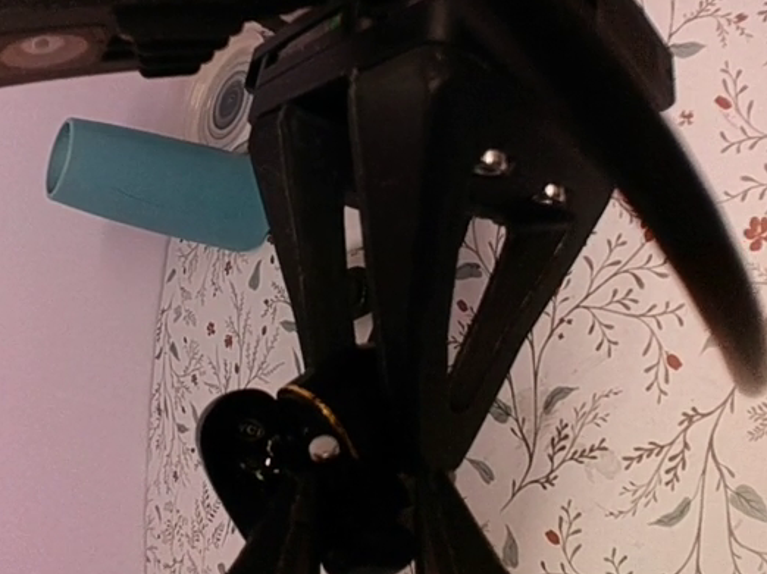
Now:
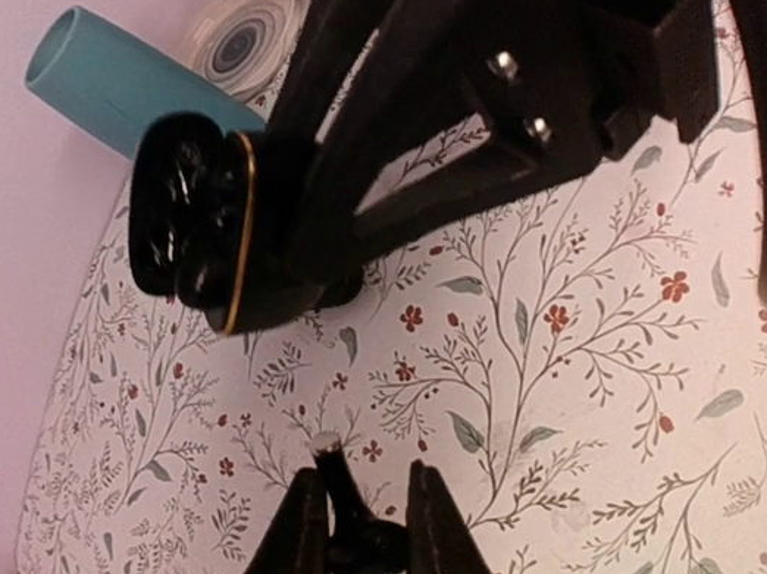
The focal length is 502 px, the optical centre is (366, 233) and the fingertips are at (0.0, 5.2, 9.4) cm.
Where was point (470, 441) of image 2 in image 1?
[499, 413]
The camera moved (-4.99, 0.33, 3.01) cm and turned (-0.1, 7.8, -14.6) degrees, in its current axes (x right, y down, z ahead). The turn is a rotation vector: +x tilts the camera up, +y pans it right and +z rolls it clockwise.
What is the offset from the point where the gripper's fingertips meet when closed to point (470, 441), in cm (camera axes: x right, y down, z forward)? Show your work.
In image 1: (499, 413)
Lens distortion: significant, but it mostly cancels in the depth
Without the rotation = (499, 413) rotated by (0.1, -7.8, 14.6) degrees = (381, 427)
Disparity in x = 381 - 470 = -89 px
Pixels from centre = 381 - 366 = 15 px
Depth = (focal length × move right - pixels from centre × move ahead) / disparity = (502 × (-4.99) - 15 × 3.01) / (-89) = (-2504.98 - 45.15) / (-89) = -2550.13 / (-89) = 28.7 cm
Right of the camera ≈ 6.4 cm
Down from the camera ≈ 12.8 cm
Offset = (right, down, depth) - fingertips = (6.4, 12.8, 28.7) - (0.0, 5.2, 9.4) = (6.4, 7.6, 19.3) cm
Between the fingers? no
